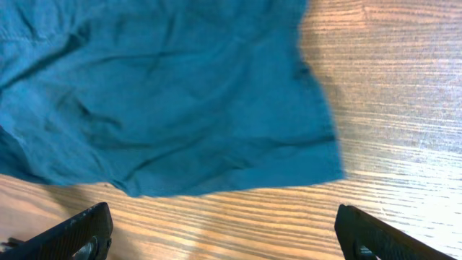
<question>Along the gripper's pointing direction, how far is the fingertip plane from the cloth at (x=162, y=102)?</question>
<answer>16.5 cm</answer>
<question>What lateral correction lines the TCP up with the cloth?</question>
<answer>7.1 cm left</answer>
